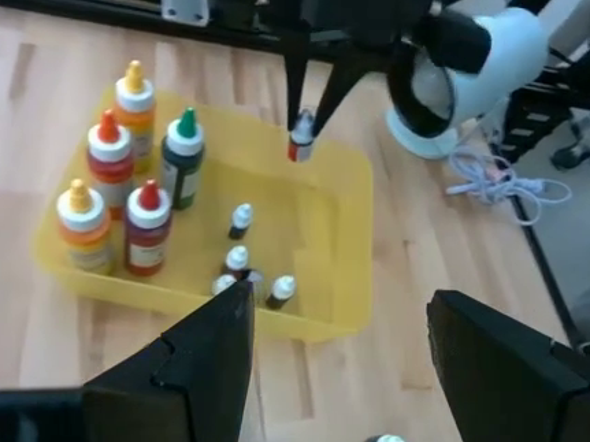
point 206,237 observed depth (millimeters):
417
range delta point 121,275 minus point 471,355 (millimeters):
288
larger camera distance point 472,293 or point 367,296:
point 472,293
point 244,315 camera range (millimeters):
89
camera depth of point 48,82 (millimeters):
446
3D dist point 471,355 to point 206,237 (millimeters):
353
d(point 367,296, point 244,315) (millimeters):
285
